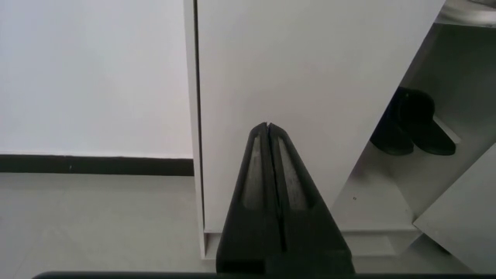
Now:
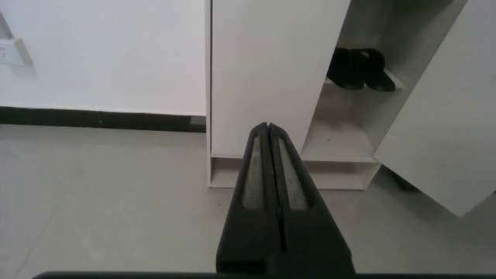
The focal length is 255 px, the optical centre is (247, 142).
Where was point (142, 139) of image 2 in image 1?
[121, 189]
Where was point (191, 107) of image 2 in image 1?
[177, 148]
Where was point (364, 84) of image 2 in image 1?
[413, 145]
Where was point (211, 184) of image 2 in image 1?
[205, 257]
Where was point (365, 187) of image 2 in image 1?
[398, 254]
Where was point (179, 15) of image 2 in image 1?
[159, 43]
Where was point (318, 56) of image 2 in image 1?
[359, 122]
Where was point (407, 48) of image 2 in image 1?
[470, 91]
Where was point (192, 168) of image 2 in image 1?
[181, 231]
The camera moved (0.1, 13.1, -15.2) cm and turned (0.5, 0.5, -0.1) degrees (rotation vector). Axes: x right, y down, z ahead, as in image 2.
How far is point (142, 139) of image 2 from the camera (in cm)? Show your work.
Match in image 1: (121, 189)
Lens distortion: small
Without the rotation = (121, 189) rotated by (-0.5, -0.5, 0.1) degrees = (118, 191)
Shift in y = 191 − 139 = 52 px
Pixels from centre = 191 − 142 = 49 px
Depth = (focal length × move down − pixels from centre × move ahead) ÷ shift = (255 × 13.1 − 49 × (-15.2)) ÷ 52 = (3340.5 − (-744.8)) ÷ 52 = 4085.3 ÷ 52 = 78.6 cm
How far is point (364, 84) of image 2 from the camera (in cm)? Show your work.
Match in image 1: (413, 145)
Lens distortion: small
Without the rotation = (413, 145) rotated by (-0.5, -0.5, 0.1) degrees = (410, 147)
Shift in y = 147 − 84 = 63 px
Pixels from centre = 147 − 142 = 5 px
Depth = (focal length × move down − pixels from centre × move ahead) ÷ shift = (255 × 13.1 − 5 × (-15.2)) ÷ 63 = (3340.5 − (-76)) ÷ 63 = 3416.5 ÷ 63 = 54.2 cm
